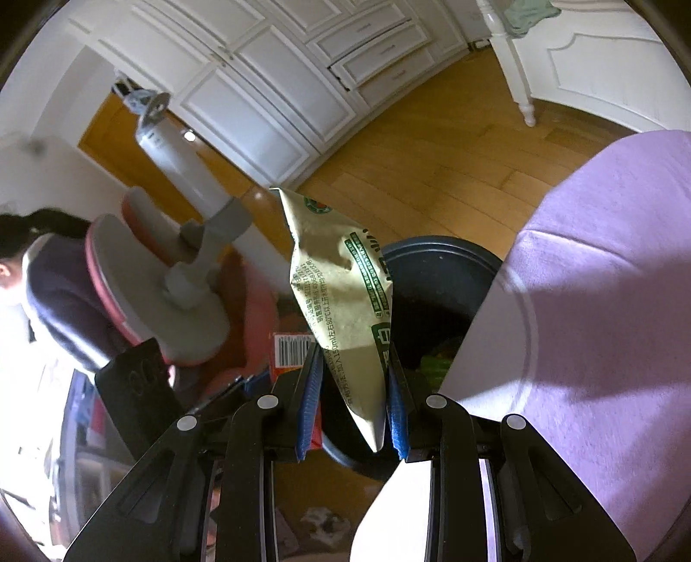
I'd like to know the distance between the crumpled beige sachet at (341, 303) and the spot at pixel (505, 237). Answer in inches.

Roughly 30.1 inches

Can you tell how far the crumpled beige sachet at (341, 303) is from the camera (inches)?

Roughly 5.0 inches

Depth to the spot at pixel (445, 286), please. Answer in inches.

Roughly 14.2 inches

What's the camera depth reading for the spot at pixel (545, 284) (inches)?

Roughly 4.4 inches

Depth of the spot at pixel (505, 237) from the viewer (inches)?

Roughly 27.5 inches

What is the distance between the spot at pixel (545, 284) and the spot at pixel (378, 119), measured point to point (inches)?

Roughly 73.5 inches

